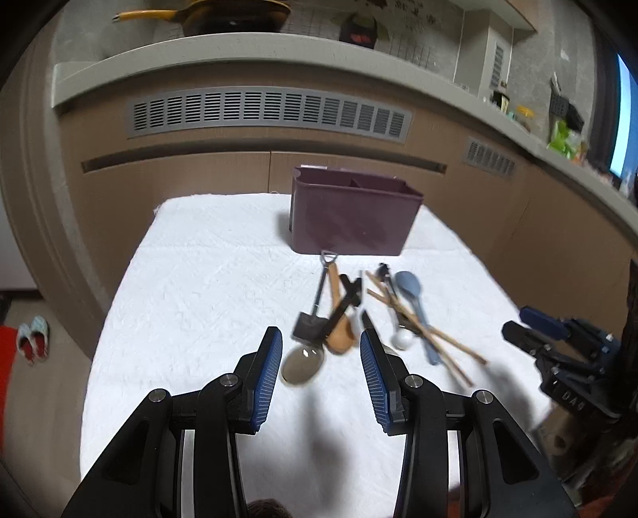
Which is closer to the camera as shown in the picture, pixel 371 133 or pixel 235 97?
pixel 235 97

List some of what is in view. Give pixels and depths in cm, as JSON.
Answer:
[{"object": "wooden spoon", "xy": [341, 331], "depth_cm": 24.7}, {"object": "black shovel-shaped utensil", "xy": [313, 315], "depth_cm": 26.6}, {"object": "white cloth", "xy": [199, 287], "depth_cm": 27.0}, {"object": "dark purple bin", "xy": [353, 215], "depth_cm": 32.2}]

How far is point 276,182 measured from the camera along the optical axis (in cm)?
48.3

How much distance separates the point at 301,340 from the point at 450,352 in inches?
6.91

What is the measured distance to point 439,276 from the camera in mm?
360

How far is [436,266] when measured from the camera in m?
0.380

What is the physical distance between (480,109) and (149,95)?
73.5cm

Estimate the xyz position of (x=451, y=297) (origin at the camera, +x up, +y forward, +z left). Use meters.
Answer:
(-0.042, 0.326, -0.196)

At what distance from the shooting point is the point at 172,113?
1.069ft

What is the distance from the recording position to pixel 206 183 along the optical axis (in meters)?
0.443

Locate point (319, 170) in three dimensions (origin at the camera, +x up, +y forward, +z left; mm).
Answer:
(149, 347, 0)

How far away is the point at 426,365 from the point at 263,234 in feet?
0.965

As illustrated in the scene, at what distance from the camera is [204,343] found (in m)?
0.215

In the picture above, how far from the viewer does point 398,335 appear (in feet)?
0.809

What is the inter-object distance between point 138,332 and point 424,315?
0.333 m

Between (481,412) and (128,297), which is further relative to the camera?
(128,297)

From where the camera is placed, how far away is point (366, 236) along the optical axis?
1.144 feet

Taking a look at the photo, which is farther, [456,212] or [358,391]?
[456,212]
